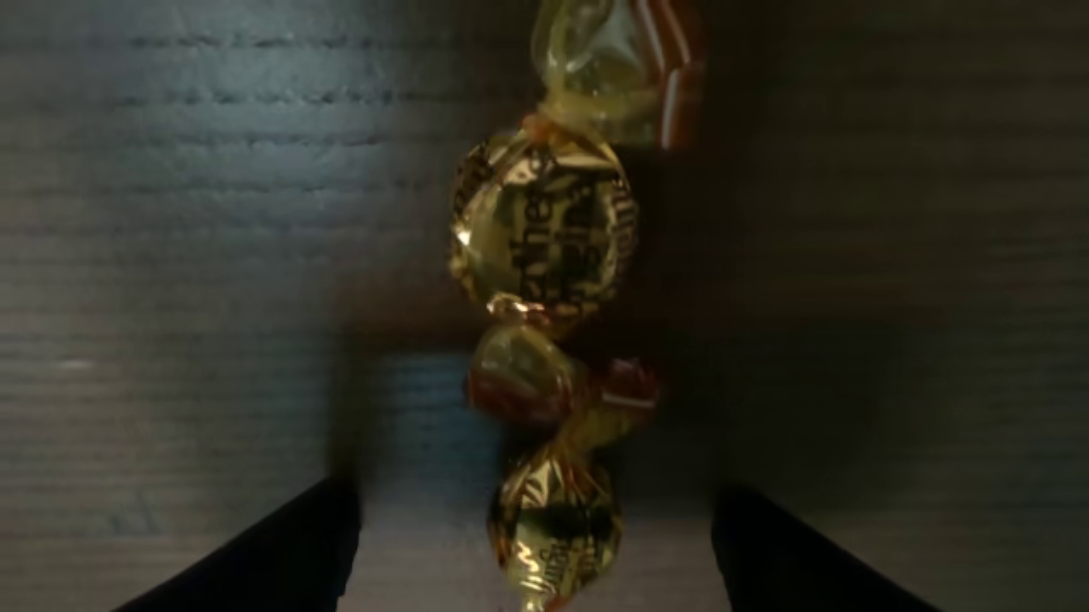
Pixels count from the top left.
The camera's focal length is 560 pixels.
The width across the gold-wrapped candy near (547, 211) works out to 0.8 in.
